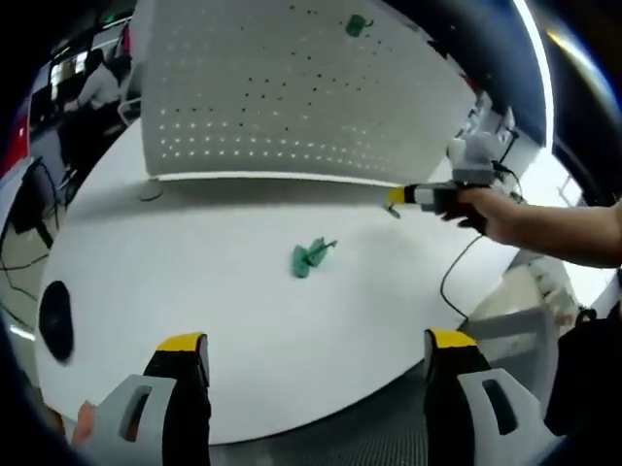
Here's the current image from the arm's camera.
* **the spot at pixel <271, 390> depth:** 15.4 cm
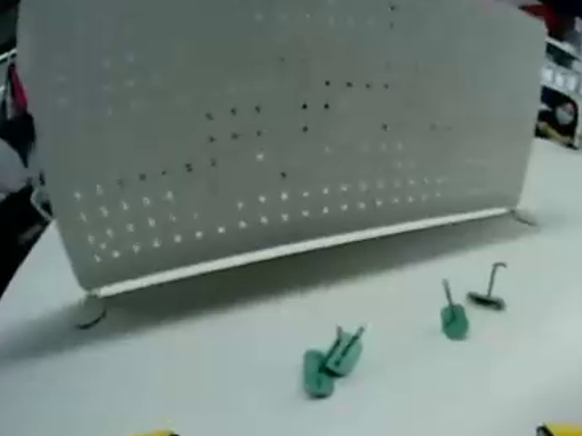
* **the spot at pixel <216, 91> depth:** 32.6 cm
